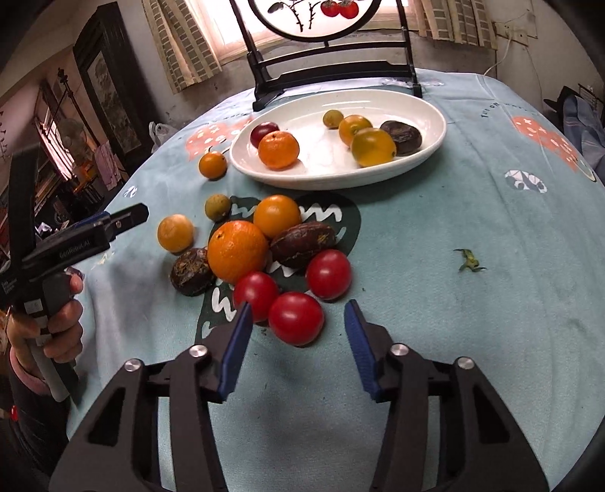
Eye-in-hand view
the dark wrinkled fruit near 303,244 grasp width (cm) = 2.2
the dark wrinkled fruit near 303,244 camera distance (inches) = 5.4
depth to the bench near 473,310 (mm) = 106
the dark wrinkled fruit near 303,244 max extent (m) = 0.039
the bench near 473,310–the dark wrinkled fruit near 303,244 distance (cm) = 11.3
